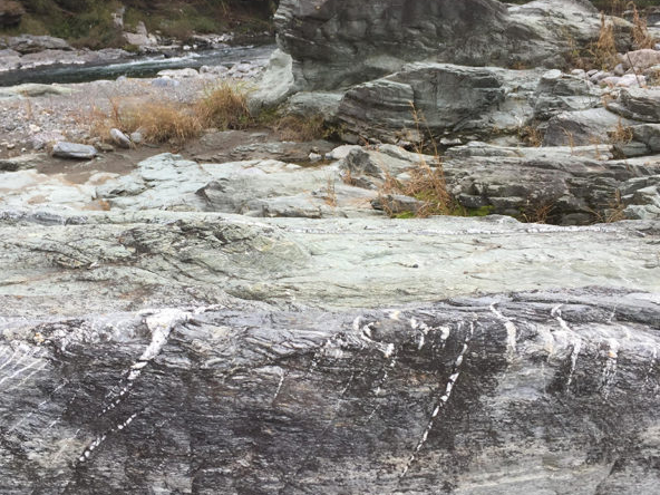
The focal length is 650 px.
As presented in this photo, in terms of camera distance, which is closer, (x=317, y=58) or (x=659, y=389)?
(x=659, y=389)

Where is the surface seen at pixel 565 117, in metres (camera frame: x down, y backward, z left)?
(-1.31, -6.65, -2.37)

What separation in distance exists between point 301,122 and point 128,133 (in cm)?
250

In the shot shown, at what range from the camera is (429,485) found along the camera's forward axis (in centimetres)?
179

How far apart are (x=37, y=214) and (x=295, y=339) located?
2.12 m

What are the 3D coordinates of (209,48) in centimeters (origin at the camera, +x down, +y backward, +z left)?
(-711, -2309, 433)

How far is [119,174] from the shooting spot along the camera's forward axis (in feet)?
25.9

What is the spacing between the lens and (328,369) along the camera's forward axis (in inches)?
72.7

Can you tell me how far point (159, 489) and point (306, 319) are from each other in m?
0.62

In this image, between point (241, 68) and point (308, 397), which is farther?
point (241, 68)

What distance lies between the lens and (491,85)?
817cm

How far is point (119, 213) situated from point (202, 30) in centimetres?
2403

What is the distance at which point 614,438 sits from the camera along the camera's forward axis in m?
1.87

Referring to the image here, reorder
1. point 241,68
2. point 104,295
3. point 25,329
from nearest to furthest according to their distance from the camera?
point 25,329
point 104,295
point 241,68

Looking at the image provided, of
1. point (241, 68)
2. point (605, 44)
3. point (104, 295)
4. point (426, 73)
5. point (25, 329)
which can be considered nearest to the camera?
point (25, 329)

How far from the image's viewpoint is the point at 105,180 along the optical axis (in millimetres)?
7628

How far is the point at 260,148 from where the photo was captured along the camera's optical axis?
8622 millimetres

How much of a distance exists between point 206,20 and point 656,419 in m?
26.9

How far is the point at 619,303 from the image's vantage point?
7.01 ft

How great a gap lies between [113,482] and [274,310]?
0.70 metres

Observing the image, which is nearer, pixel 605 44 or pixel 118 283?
pixel 118 283

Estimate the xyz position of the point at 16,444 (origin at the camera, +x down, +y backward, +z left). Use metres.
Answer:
(0.51, -1.67, 0.82)

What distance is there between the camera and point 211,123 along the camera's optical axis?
969 centimetres
